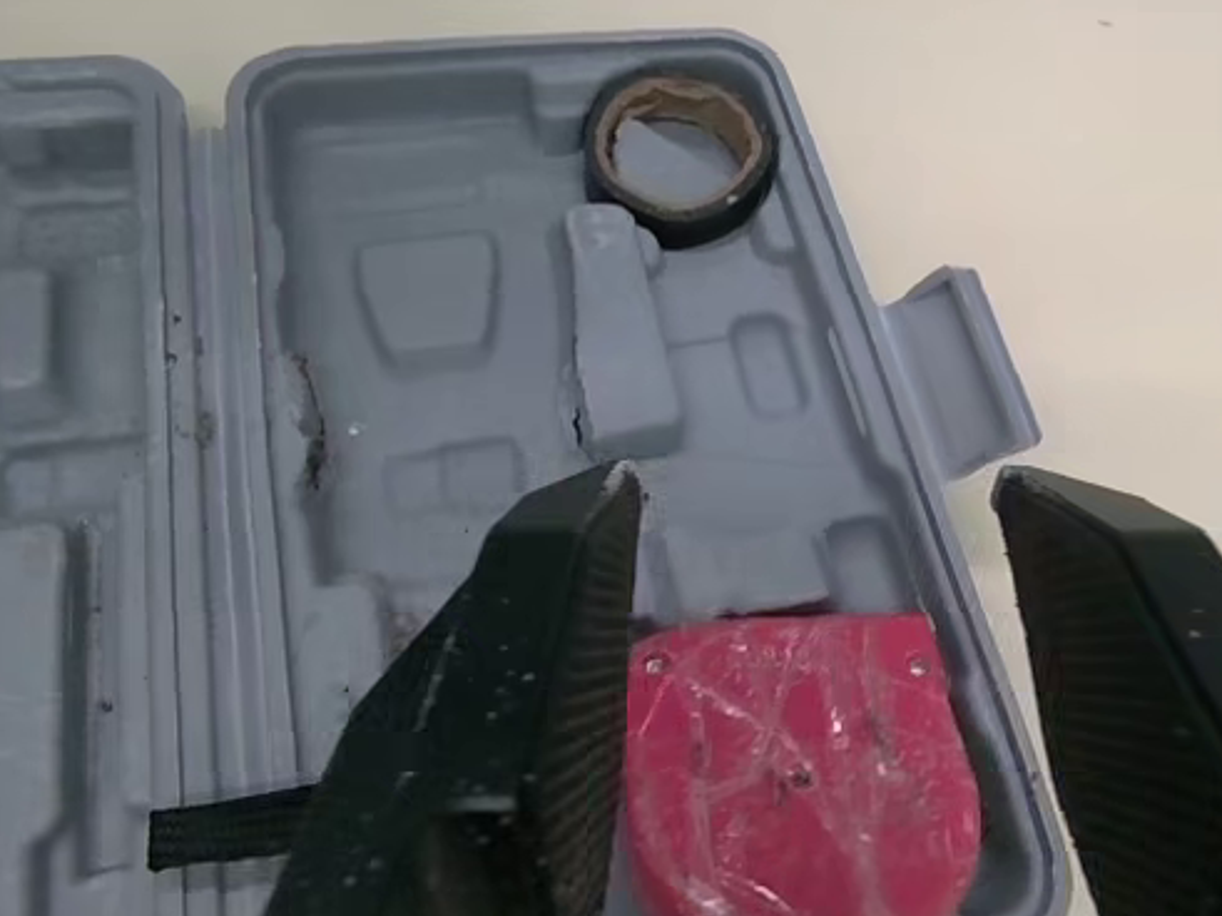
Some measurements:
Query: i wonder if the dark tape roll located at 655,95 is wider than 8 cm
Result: Nope.
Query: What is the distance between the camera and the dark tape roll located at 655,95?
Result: Looks like 22.2 cm.
